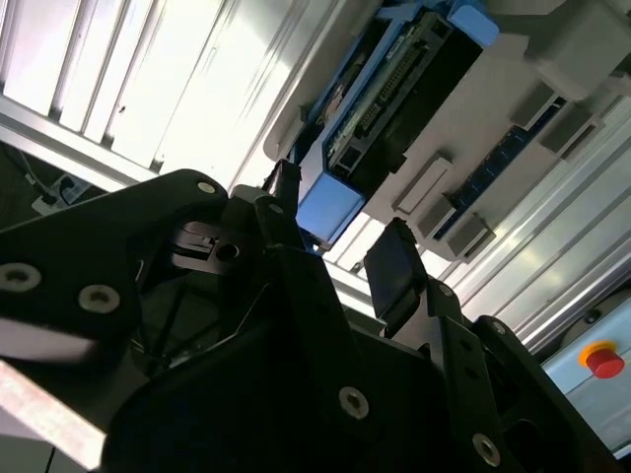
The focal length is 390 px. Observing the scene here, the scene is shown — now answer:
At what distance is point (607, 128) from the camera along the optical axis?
1.025 feet

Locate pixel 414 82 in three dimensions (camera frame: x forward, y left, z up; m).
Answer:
(0.142, -0.037, 0.055)

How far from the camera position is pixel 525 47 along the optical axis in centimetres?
16.2

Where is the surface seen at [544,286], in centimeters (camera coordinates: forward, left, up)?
(39.5, -23.5, -5.4)

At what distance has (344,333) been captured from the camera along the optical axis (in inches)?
3.11

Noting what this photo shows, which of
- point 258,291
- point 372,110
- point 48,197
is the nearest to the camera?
point 258,291

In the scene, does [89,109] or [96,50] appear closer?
[96,50]

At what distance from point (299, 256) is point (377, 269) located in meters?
0.07

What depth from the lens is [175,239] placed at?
0.10 meters

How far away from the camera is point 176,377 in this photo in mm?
66

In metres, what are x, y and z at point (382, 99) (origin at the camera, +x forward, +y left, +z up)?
(0.146, -0.026, 0.050)

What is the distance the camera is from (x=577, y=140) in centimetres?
28.8

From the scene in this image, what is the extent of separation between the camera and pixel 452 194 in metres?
0.33

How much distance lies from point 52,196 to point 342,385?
4.546ft

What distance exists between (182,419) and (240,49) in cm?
26.9

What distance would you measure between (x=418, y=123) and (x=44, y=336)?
0.441ft

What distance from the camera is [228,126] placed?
11.96 inches

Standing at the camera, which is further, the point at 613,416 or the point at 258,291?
the point at 613,416

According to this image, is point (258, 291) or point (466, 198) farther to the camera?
point (466, 198)

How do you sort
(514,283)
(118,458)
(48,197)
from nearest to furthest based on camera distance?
(118,458) < (514,283) < (48,197)

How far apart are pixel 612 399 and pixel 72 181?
1.34 metres

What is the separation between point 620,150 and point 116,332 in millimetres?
397

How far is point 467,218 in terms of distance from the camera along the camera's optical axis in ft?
1.11
